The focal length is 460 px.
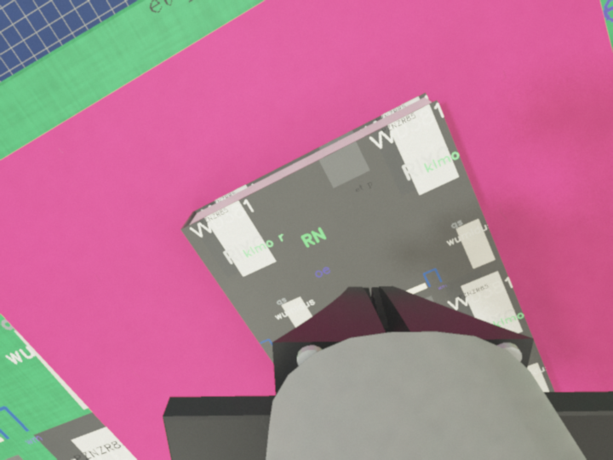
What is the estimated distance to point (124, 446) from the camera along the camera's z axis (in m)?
0.385

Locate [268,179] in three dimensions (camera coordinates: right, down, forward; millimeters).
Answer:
(-23, -31, 277)

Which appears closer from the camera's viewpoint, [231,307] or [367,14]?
[367,14]

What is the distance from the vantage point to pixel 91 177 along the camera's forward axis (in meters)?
0.288

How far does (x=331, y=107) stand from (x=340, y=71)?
0.021 metres

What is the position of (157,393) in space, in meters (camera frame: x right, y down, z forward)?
(-0.116, 0.127, 0.359)

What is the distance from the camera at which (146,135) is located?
27.6cm

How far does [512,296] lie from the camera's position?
0.921 feet

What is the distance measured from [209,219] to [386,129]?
0.111 meters

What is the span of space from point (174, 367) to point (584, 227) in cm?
30.1

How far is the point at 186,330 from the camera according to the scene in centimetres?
33.3

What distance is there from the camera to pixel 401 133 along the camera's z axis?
0.794 feet

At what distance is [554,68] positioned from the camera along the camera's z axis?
254 mm

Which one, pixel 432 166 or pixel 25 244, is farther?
pixel 25 244

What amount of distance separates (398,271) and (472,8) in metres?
0.149

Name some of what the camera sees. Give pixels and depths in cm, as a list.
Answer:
- book (359,230): 26.6 cm

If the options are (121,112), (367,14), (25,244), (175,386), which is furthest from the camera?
(175,386)

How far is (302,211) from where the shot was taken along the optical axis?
0.859 feet
